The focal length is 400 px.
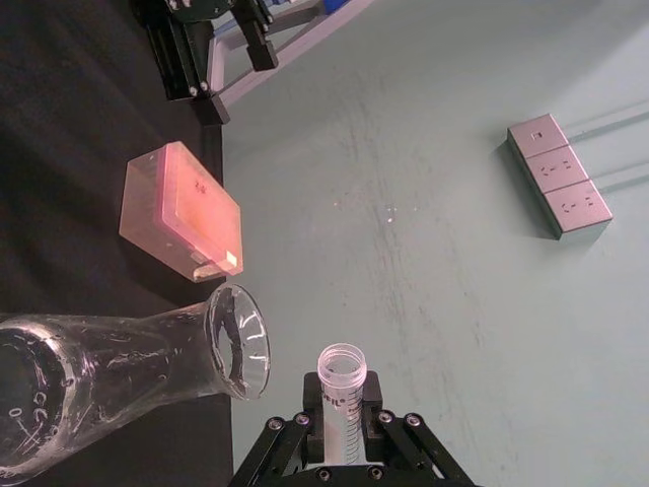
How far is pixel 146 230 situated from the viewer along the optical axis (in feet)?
1.06

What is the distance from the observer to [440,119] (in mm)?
920

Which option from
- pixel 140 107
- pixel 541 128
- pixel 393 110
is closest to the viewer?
pixel 140 107

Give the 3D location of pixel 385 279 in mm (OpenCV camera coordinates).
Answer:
(125, 70, 798)

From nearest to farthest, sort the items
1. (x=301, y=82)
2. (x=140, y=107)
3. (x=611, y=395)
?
(x=140, y=107), (x=611, y=395), (x=301, y=82)

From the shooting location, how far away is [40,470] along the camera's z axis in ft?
0.51

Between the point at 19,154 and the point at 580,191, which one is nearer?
the point at 19,154

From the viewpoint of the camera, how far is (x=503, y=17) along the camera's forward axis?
99.3 cm

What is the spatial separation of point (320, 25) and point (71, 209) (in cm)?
40.6

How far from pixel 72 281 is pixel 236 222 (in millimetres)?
178

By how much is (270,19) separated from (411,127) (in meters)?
0.70

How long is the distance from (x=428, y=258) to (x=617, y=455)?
415mm

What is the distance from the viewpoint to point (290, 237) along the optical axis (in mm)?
905

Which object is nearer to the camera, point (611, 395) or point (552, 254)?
point (611, 395)

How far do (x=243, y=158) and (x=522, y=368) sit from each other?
797 mm

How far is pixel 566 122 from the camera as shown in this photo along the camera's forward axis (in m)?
0.83

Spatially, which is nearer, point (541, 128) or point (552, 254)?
point (552, 254)

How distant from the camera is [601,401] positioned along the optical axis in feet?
2.01

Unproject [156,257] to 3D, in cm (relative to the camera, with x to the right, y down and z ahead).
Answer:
(-15.0, 1.2, 35.8)

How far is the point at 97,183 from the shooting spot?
0.32 metres

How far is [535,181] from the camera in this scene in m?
0.76

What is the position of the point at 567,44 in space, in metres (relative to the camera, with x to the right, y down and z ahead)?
(0.560, -0.460, 0.907)

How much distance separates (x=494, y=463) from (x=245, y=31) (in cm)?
67.7
